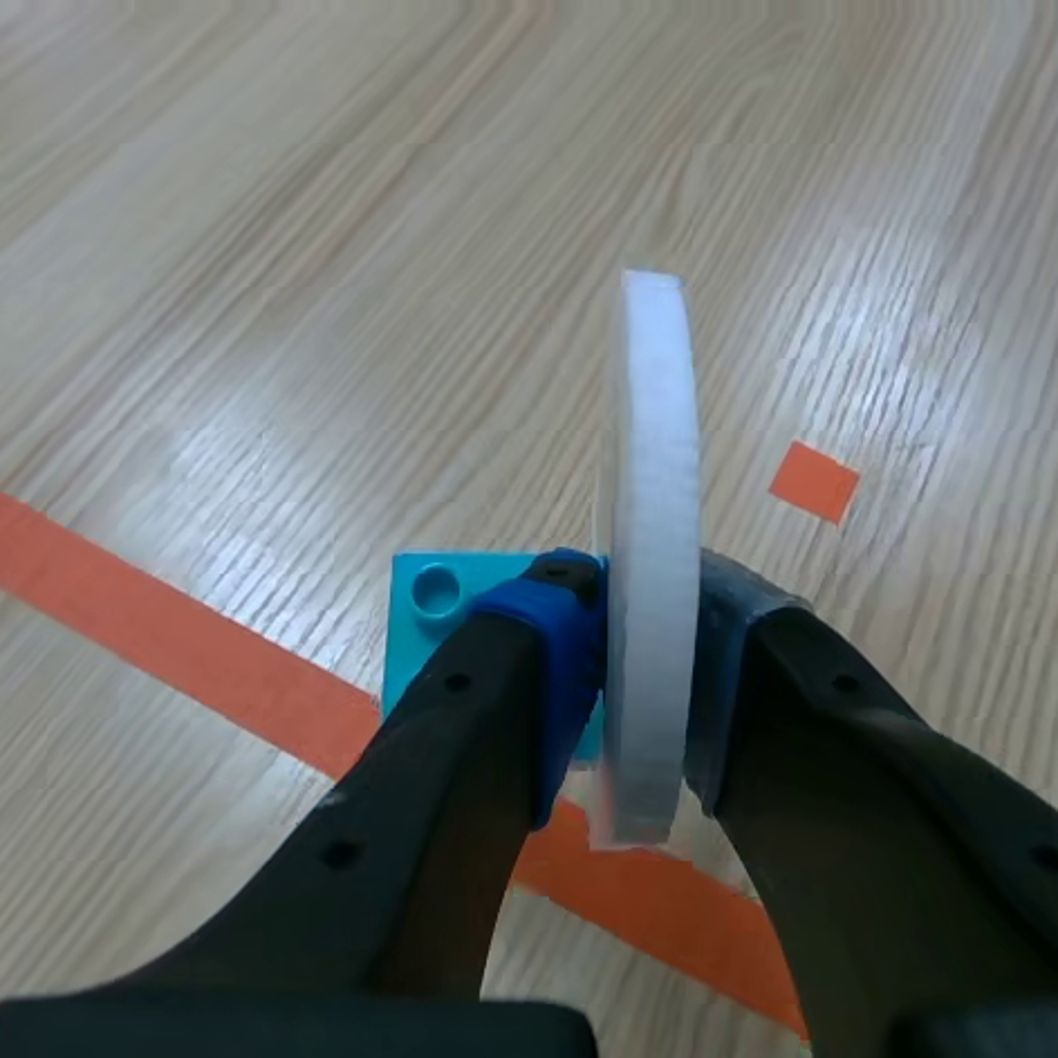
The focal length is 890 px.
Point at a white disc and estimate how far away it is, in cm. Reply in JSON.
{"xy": [655, 483], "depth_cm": 9.3}
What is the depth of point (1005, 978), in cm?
6.2
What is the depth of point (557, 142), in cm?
30.2
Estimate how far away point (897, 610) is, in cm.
22.8
